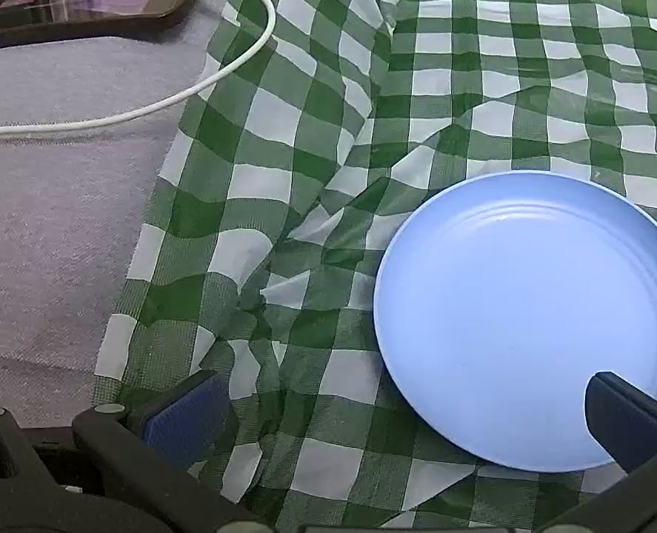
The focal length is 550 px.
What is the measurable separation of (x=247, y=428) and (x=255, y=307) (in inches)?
3.09

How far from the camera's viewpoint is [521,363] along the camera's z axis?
0.980 ft

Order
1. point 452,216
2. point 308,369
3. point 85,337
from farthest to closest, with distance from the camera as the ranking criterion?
1. point 452,216
2. point 308,369
3. point 85,337

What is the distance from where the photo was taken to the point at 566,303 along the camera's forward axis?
313mm

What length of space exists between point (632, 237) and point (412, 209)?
14.9 centimetres

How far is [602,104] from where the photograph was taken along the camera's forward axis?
0.403 m

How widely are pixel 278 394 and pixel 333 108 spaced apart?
0.184m

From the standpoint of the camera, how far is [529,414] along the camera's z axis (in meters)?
0.282

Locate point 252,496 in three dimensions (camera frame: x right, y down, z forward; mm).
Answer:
(-42, 119, 270)

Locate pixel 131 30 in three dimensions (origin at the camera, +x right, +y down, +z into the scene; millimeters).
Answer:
(-112, -126, 270)

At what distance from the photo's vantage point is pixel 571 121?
398 millimetres

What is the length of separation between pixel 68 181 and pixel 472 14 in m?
0.418

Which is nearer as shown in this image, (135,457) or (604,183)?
(135,457)

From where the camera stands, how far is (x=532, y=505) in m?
0.253

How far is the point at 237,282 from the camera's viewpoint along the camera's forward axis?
24.4 centimetres

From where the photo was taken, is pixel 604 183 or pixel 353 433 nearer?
pixel 353 433

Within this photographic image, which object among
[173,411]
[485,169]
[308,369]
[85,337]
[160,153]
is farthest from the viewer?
[485,169]

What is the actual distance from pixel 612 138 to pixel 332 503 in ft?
1.102

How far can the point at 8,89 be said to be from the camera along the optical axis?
0.826 ft

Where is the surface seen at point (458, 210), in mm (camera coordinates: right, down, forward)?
(83, -36, 346)

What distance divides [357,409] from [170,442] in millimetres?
197

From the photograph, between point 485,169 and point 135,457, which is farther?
point 485,169

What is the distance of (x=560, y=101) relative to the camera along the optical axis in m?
0.407
